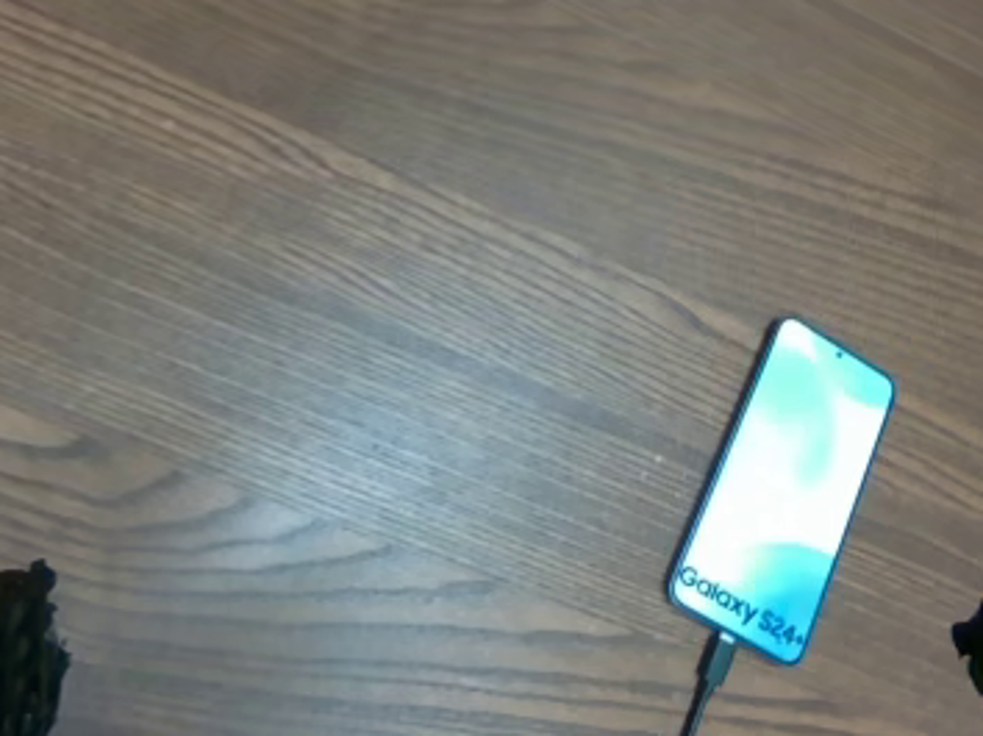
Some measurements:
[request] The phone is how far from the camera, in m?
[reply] 0.430m
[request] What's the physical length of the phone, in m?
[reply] 0.154m
